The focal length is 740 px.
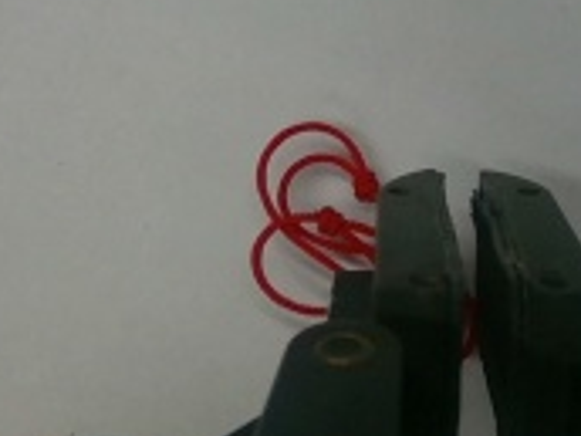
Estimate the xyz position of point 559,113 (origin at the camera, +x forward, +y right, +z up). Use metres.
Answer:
(0.111, 0.043, 0.017)

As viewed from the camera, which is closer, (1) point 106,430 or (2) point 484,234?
(2) point 484,234

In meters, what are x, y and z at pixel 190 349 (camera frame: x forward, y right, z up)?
(0.129, -0.016, -0.022)

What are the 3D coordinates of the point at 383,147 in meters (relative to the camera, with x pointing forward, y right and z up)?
(0.121, 0.016, 0.012)

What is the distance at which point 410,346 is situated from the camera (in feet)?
0.24

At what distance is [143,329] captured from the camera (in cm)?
13.2

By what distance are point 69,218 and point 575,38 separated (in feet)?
0.31

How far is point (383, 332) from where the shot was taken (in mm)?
70

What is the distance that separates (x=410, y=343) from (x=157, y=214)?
7.2 cm

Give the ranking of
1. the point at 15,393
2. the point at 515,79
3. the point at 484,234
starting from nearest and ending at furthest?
1. the point at 484,234
2. the point at 515,79
3. the point at 15,393

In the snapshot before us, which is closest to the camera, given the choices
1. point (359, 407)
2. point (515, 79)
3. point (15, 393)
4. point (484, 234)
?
point (359, 407)

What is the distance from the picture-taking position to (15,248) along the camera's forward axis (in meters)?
0.14

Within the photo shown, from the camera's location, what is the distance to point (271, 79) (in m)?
0.13

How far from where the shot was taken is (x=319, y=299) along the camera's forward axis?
121mm

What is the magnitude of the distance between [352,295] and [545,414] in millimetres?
27

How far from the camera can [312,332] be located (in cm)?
7.2

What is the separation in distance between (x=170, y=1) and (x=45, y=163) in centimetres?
3.9

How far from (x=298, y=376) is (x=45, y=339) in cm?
8.6

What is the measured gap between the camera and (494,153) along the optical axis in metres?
0.11

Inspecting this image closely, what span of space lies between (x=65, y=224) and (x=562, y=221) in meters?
0.09

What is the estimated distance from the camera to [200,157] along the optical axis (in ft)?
0.44

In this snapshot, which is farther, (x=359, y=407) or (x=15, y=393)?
(x=15, y=393)
